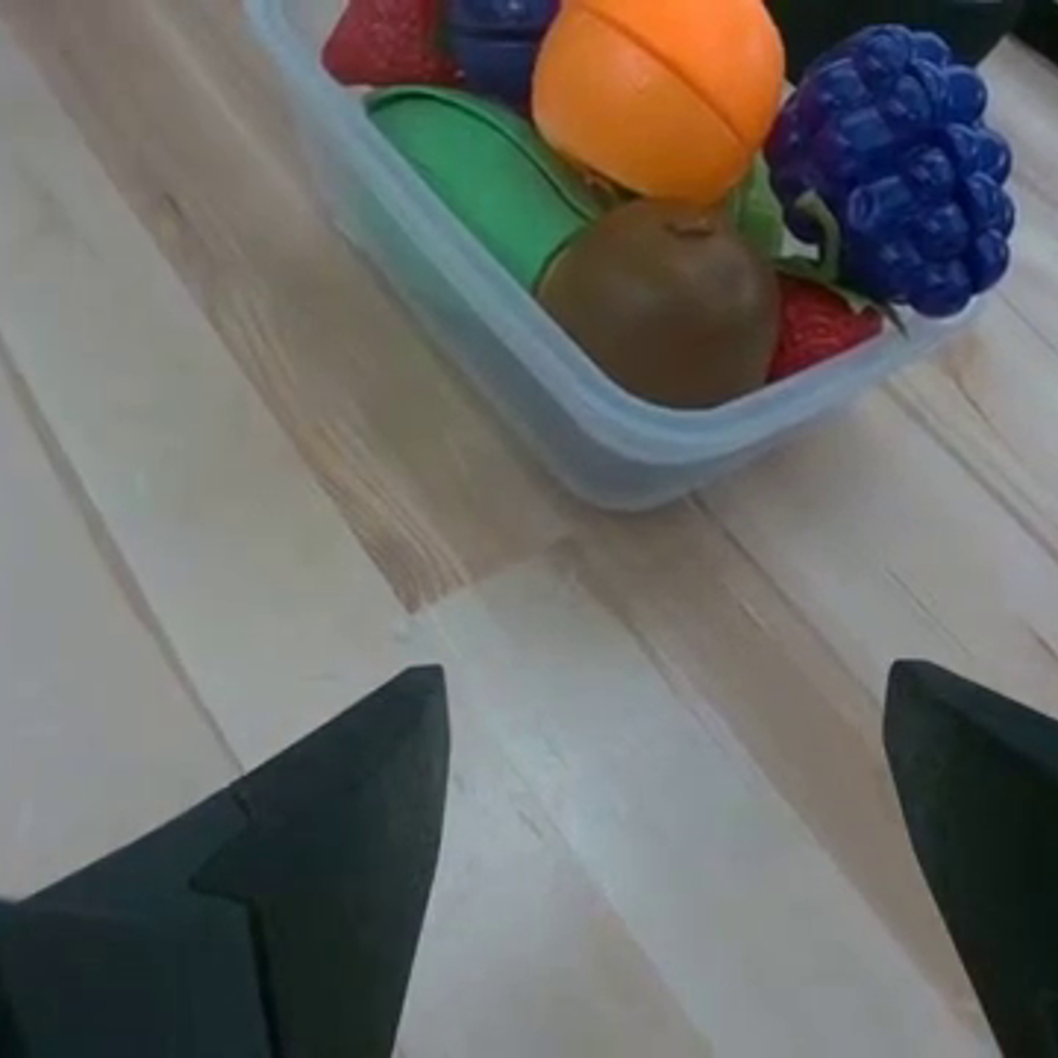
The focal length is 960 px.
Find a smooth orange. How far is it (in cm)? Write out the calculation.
Position in the image: (656, 86)
Edges: (533, 102), (777, 102)
Span in the image = 777 - 533 = 244 px
True span ≈ 5.1 cm
Distance = focal length · true span / span in the image = 960 · 5.1 / 244 = 20.1 cm
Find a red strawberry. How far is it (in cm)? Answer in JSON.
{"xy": [383, 48], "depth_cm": 23.7}
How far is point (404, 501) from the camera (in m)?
0.22
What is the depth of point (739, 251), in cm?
18.9
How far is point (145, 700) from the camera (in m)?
0.18
